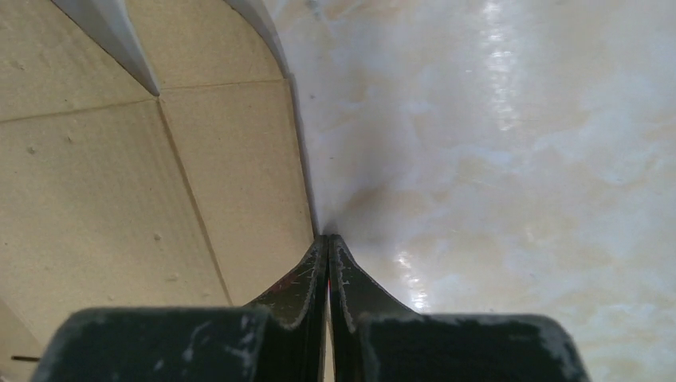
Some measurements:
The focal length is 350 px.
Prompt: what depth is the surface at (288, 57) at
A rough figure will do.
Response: 11cm

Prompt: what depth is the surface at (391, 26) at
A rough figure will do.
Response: 11cm

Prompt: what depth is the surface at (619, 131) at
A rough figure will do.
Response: 11cm

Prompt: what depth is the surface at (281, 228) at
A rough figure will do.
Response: 15cm

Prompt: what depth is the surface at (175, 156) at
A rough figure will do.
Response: 14cm

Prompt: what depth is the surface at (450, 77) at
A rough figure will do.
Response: 11cm

